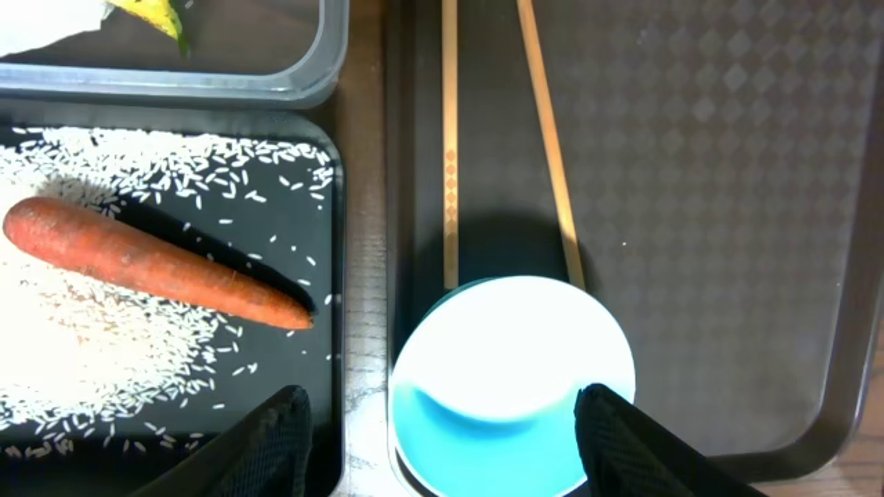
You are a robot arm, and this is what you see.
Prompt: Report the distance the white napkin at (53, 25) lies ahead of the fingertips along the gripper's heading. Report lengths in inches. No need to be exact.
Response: It's 6 inches.

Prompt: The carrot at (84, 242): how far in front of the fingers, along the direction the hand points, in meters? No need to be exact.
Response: 0.10 meters more.

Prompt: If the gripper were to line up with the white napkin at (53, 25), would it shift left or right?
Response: Left, that's it.

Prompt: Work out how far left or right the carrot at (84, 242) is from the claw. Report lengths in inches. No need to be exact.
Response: From here, 6 inches to the left.

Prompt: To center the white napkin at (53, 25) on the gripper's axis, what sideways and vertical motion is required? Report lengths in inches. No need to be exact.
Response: You'd move 7 inches to the left and 3 inches up.

